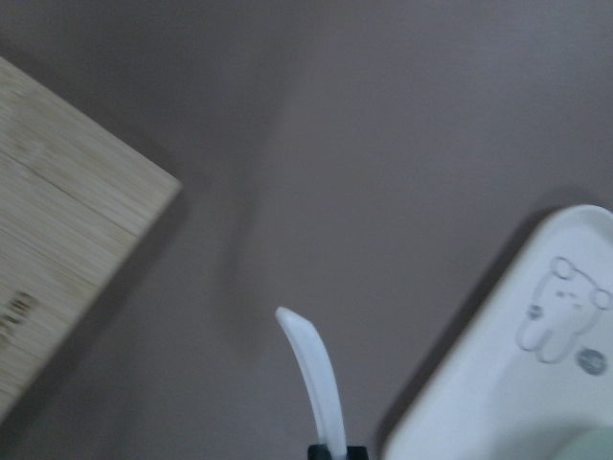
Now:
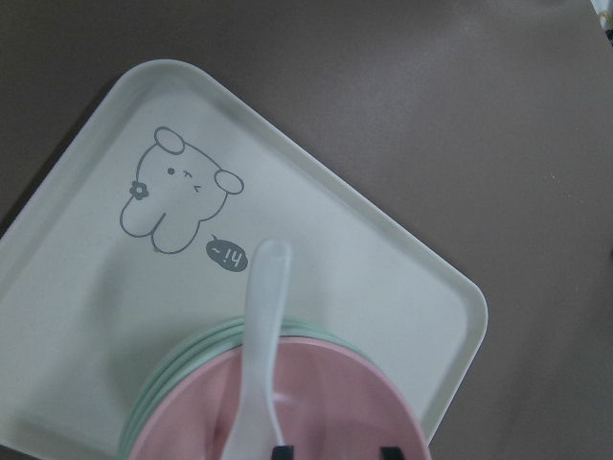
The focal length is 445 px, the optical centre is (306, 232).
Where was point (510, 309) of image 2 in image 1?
out of view
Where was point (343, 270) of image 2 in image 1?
out of view
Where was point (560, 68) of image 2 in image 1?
out of view
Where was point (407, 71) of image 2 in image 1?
out of view
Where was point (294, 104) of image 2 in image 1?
out of view
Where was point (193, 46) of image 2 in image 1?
out of view
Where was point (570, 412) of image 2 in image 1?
out of view
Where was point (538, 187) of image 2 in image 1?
out of view
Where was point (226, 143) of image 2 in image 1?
out of view
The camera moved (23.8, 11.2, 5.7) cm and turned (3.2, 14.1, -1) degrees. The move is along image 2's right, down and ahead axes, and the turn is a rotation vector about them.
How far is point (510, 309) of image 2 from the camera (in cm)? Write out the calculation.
Match in image 1: out of view, so can't triangulate
Depth by eye ≈ 36.9 cm
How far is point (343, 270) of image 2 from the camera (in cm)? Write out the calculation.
Match in image 1: out of view, so can't triangulate
Depth by eye ≈ 30.6 cm
